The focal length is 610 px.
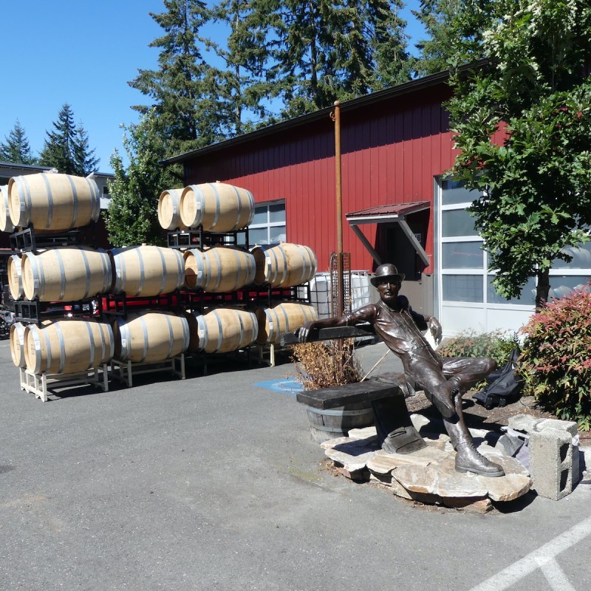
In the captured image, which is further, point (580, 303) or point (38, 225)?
point (38, 225)

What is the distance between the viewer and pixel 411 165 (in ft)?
44.5

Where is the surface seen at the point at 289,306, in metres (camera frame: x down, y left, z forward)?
(0.22, 0.12, 11.72)

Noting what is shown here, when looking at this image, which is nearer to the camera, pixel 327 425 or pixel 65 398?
pixel 327 425

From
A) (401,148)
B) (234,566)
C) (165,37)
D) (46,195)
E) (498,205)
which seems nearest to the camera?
(234,566)

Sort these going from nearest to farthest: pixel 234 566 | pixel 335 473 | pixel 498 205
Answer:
pixel 234 566, pixel 335 473, pixel 498 205

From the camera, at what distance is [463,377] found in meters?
5.16

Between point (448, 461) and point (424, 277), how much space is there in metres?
8.67

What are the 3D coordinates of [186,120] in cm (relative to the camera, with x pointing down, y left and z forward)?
(-915, 571, 3189)

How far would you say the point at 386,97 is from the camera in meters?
13.7

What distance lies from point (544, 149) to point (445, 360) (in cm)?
269

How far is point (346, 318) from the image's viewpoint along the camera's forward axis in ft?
19.0

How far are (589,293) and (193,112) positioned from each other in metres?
27.7

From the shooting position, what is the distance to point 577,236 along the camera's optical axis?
268 inches

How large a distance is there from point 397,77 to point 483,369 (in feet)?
87.4

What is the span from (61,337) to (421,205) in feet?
25.8

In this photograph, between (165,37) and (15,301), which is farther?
(165,37)

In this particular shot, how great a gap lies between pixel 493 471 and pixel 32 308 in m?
7.43

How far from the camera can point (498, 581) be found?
12.0ft

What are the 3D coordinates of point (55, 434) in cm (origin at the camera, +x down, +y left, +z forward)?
(164, 284, 722)

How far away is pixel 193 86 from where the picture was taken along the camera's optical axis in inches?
1232

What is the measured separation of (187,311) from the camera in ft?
36.5

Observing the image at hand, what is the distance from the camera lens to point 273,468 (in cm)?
575
